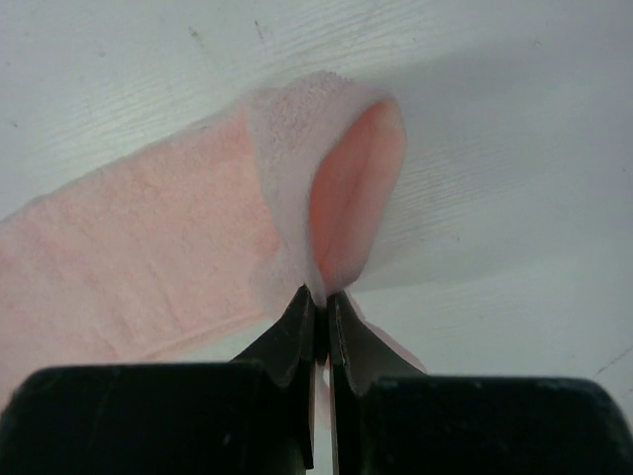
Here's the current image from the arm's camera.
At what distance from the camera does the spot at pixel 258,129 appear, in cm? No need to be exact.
26 centimeters
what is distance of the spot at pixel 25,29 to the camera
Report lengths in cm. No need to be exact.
26 centimeters
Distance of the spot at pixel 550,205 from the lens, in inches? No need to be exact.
11 inches
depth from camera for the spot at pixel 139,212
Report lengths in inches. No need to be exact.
12 inches
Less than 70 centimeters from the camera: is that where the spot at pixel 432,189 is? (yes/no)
Yes
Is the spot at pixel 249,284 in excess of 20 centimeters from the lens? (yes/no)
Yes
